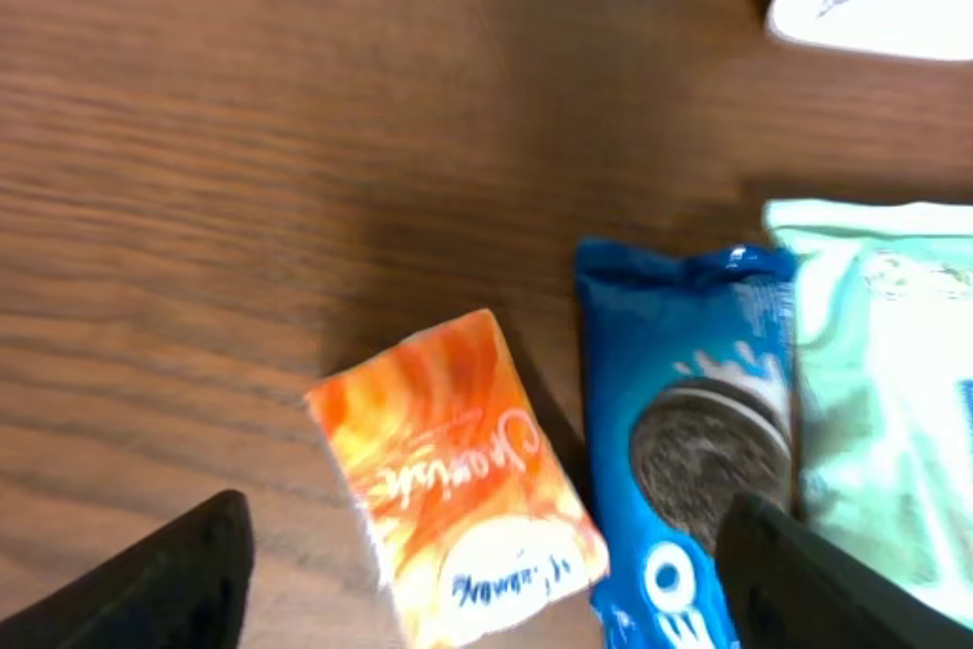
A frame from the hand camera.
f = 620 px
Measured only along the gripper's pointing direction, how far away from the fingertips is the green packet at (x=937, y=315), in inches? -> 2.5 in.
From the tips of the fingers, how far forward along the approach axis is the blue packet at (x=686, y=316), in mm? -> 74 mm.
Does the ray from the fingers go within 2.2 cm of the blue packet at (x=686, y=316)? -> No.
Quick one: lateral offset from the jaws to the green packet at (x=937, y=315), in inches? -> Right 4.5 in.
